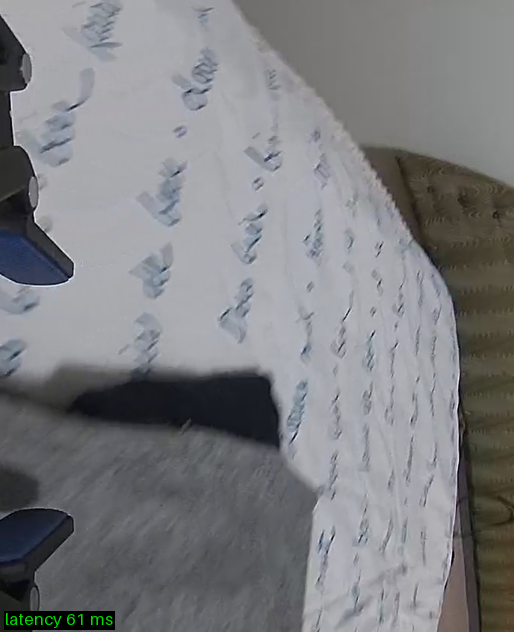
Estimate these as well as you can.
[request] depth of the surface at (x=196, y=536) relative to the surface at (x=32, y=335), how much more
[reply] 1.2 inches
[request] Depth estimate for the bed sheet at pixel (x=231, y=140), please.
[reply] 11.9 inches
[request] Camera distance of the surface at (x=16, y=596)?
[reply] 3.5 inches
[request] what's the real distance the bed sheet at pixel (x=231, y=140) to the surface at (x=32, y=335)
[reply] 6.6 inches
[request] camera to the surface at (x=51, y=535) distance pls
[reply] 4.6 inches
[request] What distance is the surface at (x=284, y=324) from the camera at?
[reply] 13.1 inches
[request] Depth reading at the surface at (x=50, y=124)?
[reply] 7.8 inches
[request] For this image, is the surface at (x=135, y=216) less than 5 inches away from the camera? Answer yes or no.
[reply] No
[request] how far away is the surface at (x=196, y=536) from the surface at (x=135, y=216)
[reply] 5.4 inches
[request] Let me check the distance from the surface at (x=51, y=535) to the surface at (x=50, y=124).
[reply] 6.0 inches
